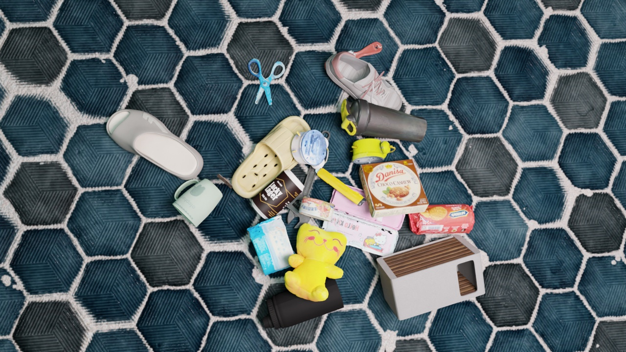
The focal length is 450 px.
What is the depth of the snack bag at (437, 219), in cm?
117.7
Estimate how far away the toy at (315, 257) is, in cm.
109.2
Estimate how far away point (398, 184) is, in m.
1.131
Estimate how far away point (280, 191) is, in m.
1.102
